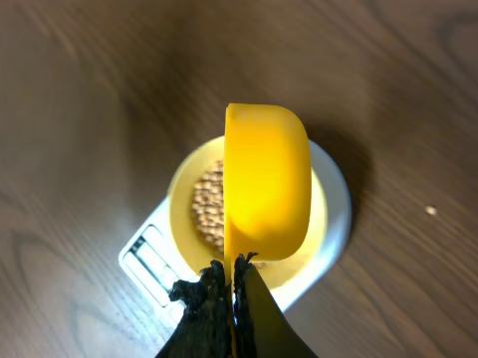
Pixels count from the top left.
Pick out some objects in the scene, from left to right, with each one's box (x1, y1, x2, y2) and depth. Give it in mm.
white kitchen scale: [119, 140, 352, 326], 325 mm
yellow bowl: [168, 136, 328, 289], 259 mm

